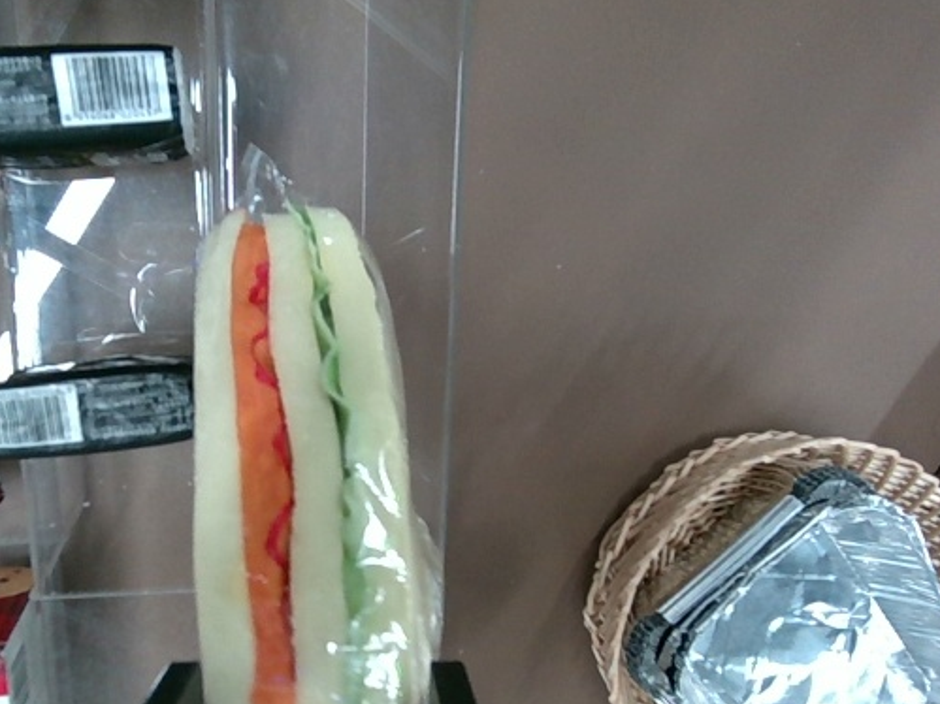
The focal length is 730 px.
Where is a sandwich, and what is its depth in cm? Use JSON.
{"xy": [313, 576], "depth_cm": 16.6}
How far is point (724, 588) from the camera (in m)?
0.377
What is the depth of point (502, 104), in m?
0.371
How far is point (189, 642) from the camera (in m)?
0.417
